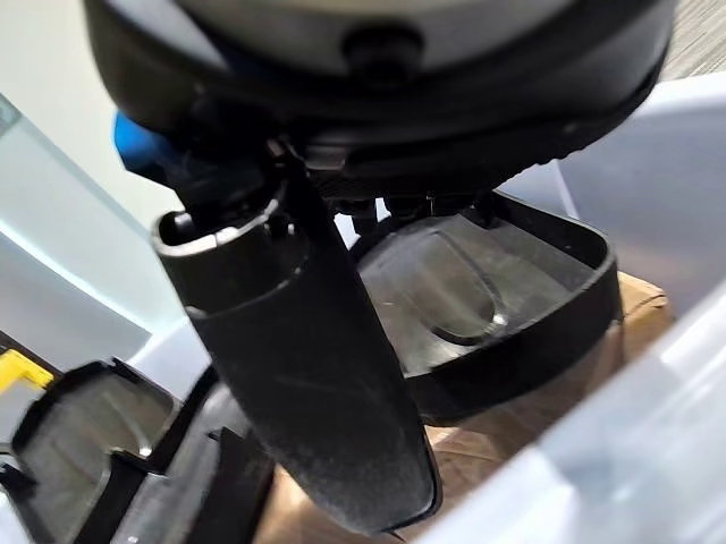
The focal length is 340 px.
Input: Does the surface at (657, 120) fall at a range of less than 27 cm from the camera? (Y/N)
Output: Y
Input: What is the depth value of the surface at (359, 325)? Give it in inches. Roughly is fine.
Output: 3 in
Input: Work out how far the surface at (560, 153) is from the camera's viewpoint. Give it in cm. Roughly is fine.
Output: 6 cm
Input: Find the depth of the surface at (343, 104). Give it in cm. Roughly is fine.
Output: 5 cm
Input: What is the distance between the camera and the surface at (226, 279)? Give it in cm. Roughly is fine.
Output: 6 cm
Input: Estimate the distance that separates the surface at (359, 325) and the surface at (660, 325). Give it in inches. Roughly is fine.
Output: 7 in
